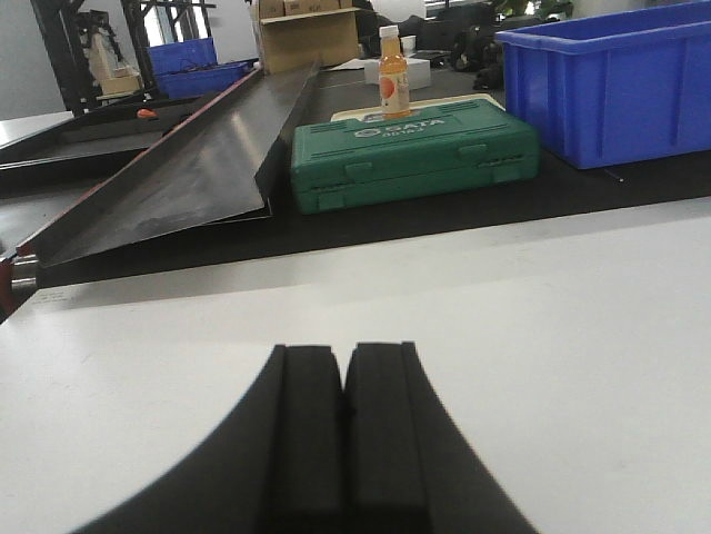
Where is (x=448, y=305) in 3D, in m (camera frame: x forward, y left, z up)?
(0.574, -0.110, -0.065)

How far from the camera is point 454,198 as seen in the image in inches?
30.25

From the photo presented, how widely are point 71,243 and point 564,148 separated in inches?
27.76

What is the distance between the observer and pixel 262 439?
8.5 cm

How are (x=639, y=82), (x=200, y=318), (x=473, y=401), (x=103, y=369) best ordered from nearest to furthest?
(x=473, y=401) < (x=103, y=369) < (x=200, y=318) < (x=639, y=82)

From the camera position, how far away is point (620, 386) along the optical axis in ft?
1.395

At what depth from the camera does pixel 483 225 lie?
74.7cm

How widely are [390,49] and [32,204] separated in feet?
3.380

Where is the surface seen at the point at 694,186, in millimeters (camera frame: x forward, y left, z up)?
(735, -468, 75)

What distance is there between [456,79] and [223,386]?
145.4 centimetres

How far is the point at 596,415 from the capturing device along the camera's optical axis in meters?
0.401

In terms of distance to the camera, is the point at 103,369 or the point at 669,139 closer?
the point at 103,369

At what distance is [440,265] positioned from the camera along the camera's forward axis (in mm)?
659

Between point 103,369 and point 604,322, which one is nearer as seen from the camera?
point 604,322

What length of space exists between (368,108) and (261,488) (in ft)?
4.805

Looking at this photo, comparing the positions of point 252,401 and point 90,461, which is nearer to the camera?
point 252,401

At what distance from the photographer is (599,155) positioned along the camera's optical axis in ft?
2.494

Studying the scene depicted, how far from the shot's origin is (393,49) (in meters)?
1.168

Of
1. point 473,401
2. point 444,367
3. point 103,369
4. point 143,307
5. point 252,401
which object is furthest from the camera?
point 143,307

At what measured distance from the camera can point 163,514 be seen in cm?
6.8

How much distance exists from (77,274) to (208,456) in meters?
0.785

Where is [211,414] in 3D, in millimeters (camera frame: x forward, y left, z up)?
(468, 111, -145)
